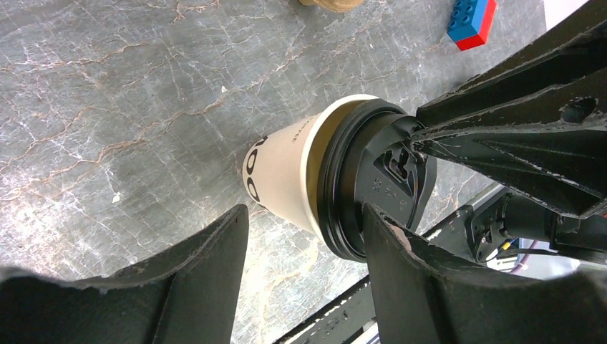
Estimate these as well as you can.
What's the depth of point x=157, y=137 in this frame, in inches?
Roughly 8.3 in.
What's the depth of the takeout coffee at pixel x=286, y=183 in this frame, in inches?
Roughly 6.4 in.
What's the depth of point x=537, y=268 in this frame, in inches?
Roughly 21.8 in.
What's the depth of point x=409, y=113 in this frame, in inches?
Roughly 14.0 in.
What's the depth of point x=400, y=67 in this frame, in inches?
Roughly 13.6 in.
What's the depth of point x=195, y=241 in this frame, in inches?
Roughly 3.9 in.
